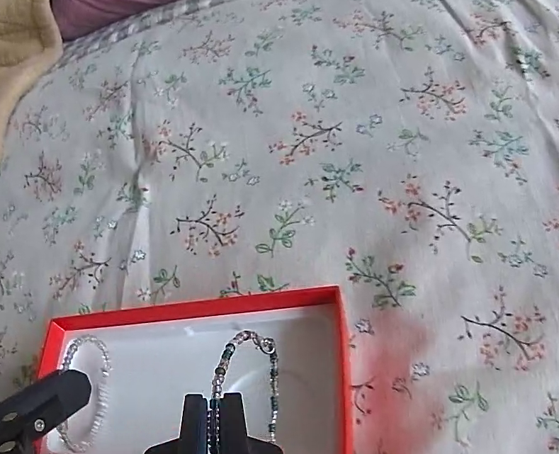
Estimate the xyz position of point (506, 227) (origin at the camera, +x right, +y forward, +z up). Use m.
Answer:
(0.151, 0.262, 0.005)

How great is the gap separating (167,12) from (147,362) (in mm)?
437

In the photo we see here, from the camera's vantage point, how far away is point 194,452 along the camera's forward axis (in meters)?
0.087

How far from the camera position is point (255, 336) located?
8.84 inches

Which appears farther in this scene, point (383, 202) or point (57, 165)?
point (57, 165)

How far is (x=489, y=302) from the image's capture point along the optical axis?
0.784 ft

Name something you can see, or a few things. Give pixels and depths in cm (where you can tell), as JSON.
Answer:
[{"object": "red box", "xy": [200, 314], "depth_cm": 23.3}, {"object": "multicolour bead bracelet", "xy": [249, 378]}]

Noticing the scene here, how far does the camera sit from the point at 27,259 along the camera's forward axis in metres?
0.347

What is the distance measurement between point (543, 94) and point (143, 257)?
35.5 centimetres

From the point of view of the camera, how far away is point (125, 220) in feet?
1.124

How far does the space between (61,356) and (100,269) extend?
0.312 feet

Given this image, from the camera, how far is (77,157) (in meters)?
0.398

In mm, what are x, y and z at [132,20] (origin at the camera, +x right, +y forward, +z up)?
(-189, 535, 295)

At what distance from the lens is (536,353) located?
211mm

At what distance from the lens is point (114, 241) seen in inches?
13.03

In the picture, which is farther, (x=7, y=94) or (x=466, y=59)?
(x=7, y=94)

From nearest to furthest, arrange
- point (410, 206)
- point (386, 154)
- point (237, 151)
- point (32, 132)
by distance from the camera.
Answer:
point (410, 206) < point (386, 154) < point (237, 151) < point (32, 132)

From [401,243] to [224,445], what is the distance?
0.209 metres
